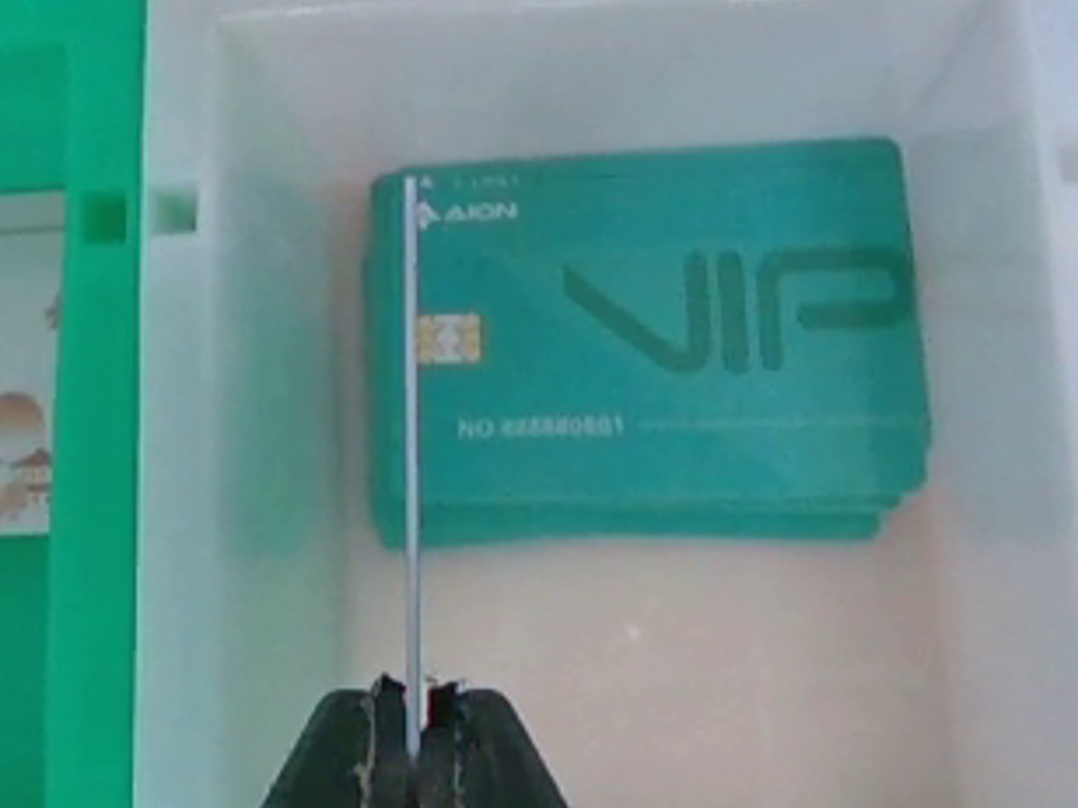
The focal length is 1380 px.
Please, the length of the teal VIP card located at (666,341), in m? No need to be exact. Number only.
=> 0.09
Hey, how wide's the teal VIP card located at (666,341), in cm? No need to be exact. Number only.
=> 6
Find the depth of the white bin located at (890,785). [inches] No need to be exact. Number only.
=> 9
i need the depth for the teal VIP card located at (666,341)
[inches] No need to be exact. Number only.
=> 9
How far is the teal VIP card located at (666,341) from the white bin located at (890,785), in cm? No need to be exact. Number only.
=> 8
